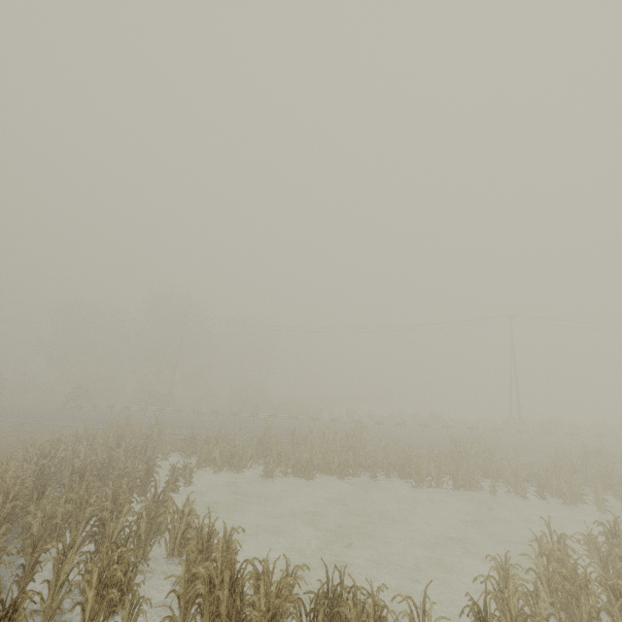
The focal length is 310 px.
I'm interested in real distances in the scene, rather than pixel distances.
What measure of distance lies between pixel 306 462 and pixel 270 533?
4.45 meters

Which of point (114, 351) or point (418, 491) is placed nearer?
point (418, 491)

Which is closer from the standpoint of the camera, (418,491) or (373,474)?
(418,491)

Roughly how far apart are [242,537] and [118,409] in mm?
32442

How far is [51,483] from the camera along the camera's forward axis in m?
12.3

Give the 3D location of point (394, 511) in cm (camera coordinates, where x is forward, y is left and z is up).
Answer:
(1346, -360, -869)

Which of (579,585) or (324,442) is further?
(324,442)

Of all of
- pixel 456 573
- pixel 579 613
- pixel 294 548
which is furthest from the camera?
pixel 294 548

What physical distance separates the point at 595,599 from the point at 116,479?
1335cm

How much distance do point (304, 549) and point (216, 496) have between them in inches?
233

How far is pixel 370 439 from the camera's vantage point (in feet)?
76.9

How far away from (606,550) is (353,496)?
9.64 metres

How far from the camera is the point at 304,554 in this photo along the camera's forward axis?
9992 mm

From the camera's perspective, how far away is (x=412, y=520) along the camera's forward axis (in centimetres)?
1270

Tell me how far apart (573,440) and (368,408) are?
3183 cm

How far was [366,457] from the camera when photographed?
1706 centimetres

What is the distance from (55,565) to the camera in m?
6.24

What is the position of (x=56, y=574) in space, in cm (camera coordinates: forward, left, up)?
(625, 511, -531)

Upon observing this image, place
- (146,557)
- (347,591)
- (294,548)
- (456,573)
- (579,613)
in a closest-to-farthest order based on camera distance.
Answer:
(347,591) → (579,613) → (146,557) → (456,573) → (294,548)

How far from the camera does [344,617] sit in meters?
5.68
